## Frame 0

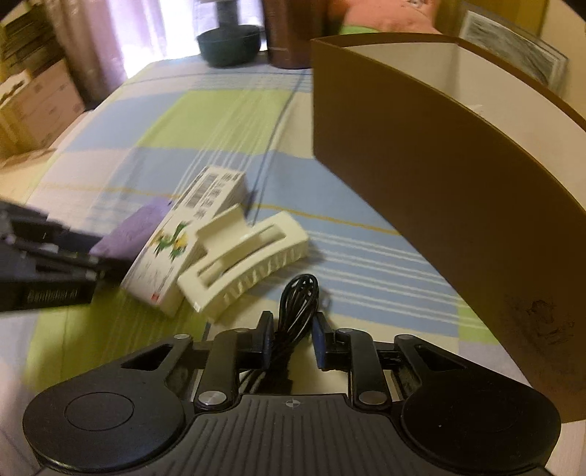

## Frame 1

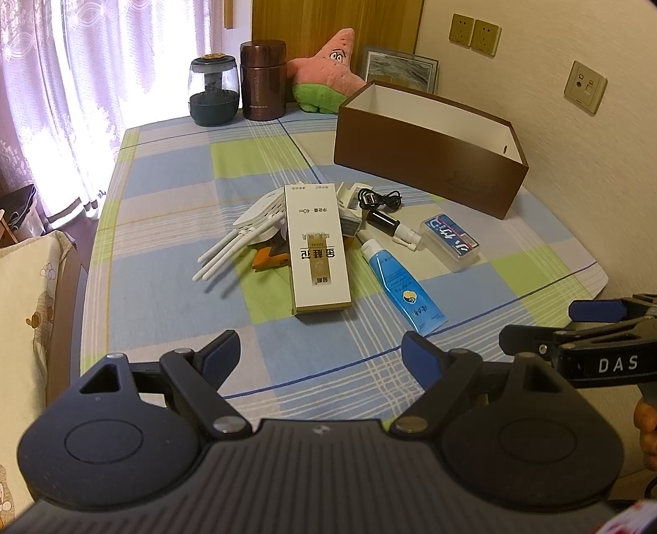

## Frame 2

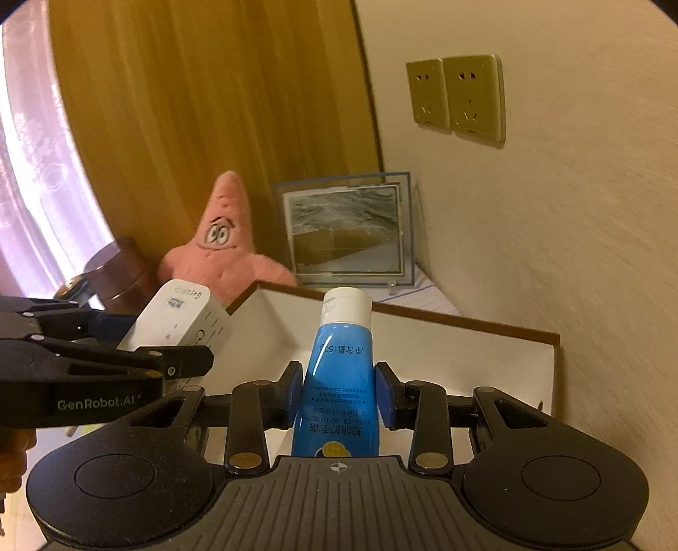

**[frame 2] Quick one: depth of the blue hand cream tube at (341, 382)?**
roughly 12.8cm

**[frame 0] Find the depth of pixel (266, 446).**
roughly 4.3cm

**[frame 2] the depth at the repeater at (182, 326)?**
roughly 17.2cm

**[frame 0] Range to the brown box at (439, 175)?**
roughly 13.7cm

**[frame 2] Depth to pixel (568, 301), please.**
roughly 22.2cm

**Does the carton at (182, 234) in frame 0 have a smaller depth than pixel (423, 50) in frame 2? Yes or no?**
yes

